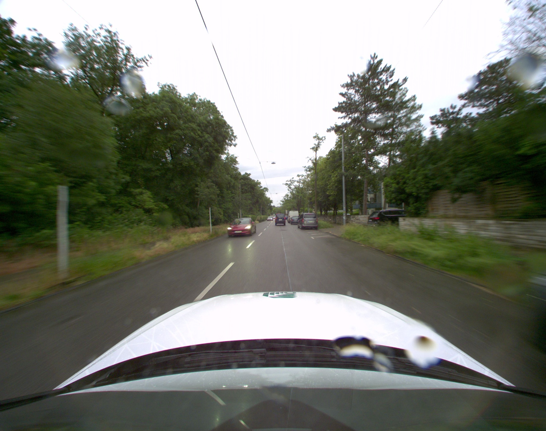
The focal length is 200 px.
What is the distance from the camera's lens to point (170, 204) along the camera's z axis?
23172mm

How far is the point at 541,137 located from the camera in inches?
237

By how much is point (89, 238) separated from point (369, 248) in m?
14.1

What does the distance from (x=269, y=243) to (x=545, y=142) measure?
33.9ft

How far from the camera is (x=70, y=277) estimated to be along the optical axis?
523 centimetres

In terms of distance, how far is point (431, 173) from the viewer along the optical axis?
9.75 metres

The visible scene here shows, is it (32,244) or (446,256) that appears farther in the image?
(32,244)

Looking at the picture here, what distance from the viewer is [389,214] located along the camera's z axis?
16.8 metres

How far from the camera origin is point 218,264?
6.34 meters

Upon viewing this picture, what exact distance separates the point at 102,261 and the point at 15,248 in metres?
5.66

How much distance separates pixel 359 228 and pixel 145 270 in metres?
11.4

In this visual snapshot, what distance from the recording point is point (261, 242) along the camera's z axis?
38.2ft

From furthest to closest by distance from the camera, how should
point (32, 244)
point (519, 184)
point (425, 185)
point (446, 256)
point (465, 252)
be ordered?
point (425, 185)
point (32, 244)
point (519, 184)
point (446, 256)
point (465, 252)

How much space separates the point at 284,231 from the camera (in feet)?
63.6

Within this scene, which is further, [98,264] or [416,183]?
[416,183]

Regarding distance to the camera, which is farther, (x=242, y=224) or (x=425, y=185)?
(x=242, y=224)

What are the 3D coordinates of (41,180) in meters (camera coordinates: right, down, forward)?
(-11.18, -1.57, 9.70)

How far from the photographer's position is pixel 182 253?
9.02 metres

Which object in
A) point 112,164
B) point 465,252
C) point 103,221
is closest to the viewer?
point 465,252

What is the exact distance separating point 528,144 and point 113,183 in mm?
19172

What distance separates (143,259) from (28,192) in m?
5.69

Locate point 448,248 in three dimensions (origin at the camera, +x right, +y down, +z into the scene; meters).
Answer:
(4.73, 0.93, 5.62)

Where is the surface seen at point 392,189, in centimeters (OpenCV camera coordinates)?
(763, -161, 1354)
